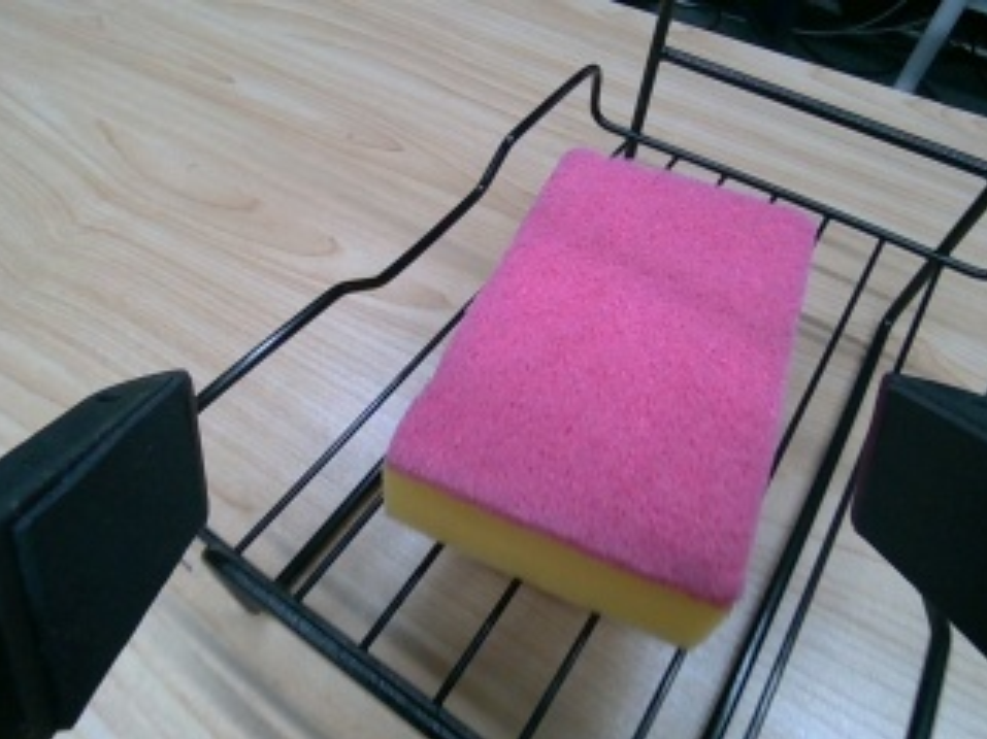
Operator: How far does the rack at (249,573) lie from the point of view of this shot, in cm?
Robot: 13.4cm
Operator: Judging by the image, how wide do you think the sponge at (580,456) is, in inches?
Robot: 2.6in
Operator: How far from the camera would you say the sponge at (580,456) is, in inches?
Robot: 5.0in
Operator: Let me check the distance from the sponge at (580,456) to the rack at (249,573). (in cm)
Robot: 7.0cm
